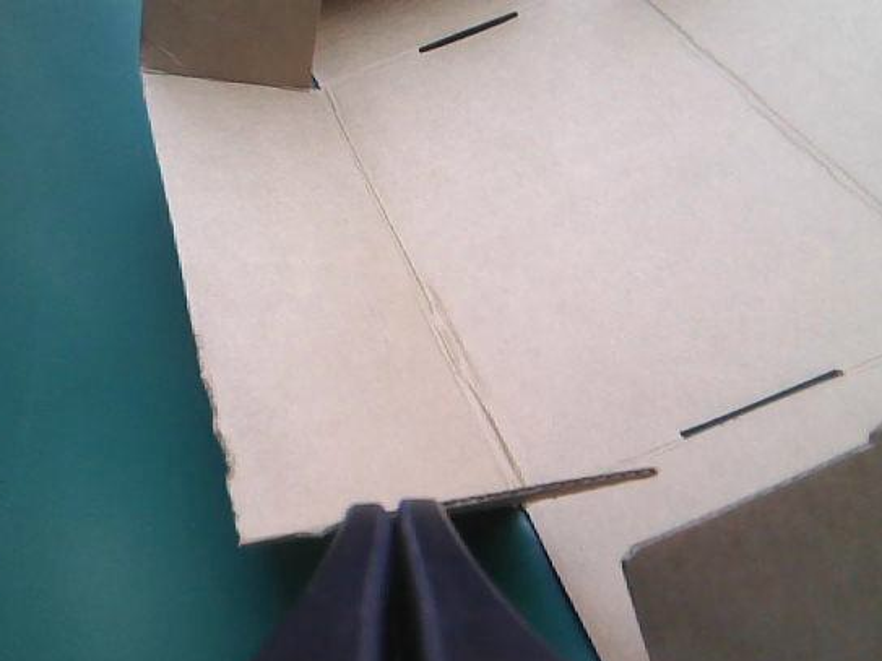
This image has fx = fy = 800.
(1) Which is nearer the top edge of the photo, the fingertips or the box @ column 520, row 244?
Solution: The box @ column 520, row 244 is closer to the top edge than the fingertips.
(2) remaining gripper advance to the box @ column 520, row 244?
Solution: Close to 0.24m.
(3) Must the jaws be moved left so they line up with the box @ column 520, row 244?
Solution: no
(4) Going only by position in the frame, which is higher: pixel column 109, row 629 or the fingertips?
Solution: The fingertips are higher in the frame.
